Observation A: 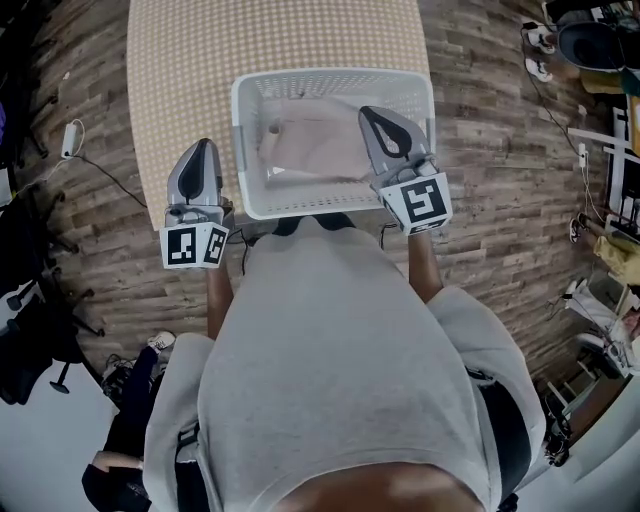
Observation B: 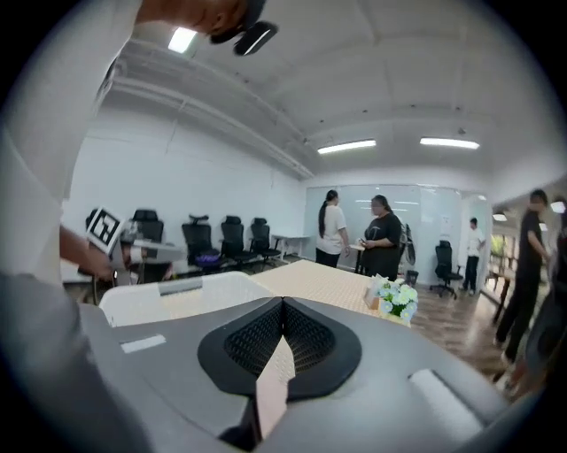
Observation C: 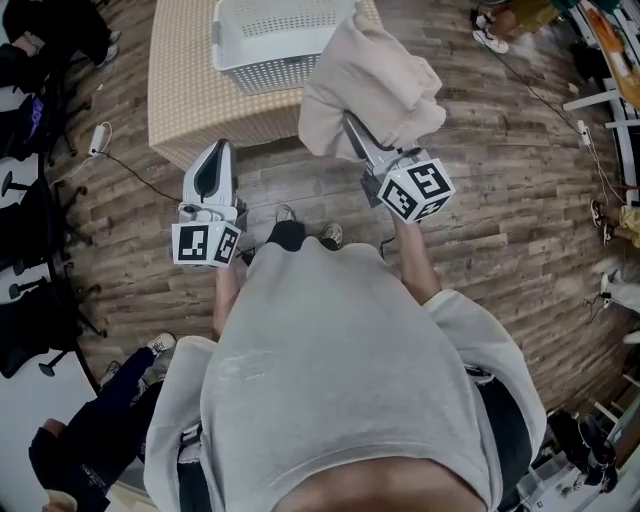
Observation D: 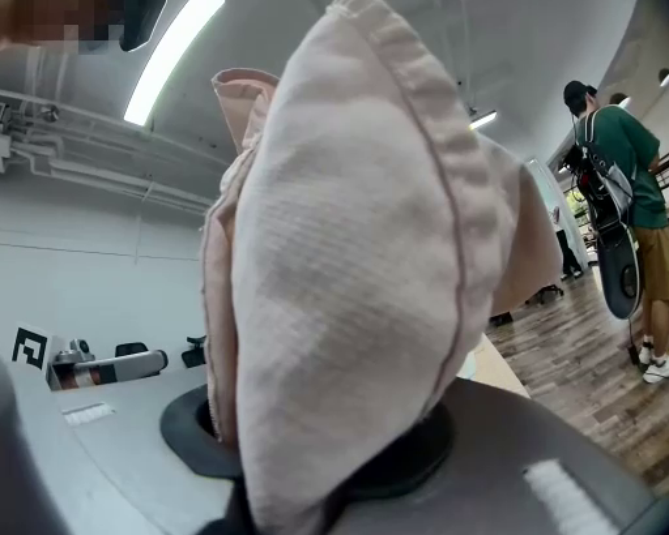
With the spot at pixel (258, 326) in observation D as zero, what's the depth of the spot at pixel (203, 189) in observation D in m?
2.49m
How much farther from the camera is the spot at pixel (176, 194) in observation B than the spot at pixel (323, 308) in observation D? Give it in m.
1.64m
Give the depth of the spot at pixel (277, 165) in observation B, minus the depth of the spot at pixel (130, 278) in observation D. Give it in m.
1.94m
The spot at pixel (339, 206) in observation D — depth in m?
0.11m
